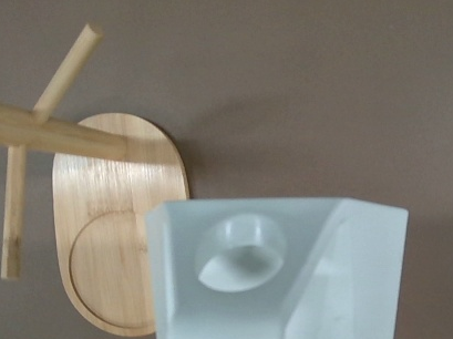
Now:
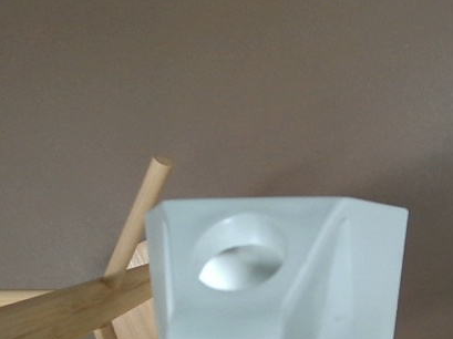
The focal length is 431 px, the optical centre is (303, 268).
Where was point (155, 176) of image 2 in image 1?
[85, 40]
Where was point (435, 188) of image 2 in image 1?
[370, 162]
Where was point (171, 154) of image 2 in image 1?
[155, 48]
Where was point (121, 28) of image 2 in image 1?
out of view
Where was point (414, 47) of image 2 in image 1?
[397, 30]
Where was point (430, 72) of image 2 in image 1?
[402, 58]
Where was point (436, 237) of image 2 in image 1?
hidden
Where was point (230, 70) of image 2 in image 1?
out of view
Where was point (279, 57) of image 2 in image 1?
out of view
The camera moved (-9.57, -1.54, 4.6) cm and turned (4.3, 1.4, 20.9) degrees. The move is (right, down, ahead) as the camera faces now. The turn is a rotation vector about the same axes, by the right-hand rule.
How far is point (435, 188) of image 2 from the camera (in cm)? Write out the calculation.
Same point in image 1: (370, 162)
Lens distortion: small
With the camera's turn undone = (370, 162) rotated by (-4.3, -1.4, -20.9) degrees = (323, 181)
Parallax in x = 323 − 435 = -112 px
Pixels from centre = 323 − 303 = 20 px
Depth = (focal length × move right − pixels from centre × move ahead) / parallax = (431 × (-9.57) − 20 × 4.6) / (-112) = (-4124.67 − 92) / (-112) = -4216.67 / (-112) = 37.6 cm
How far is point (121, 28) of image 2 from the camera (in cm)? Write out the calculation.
Same point in image 1: out of view, so can't triangulate
Estimated depth ≈ 34.4 cm
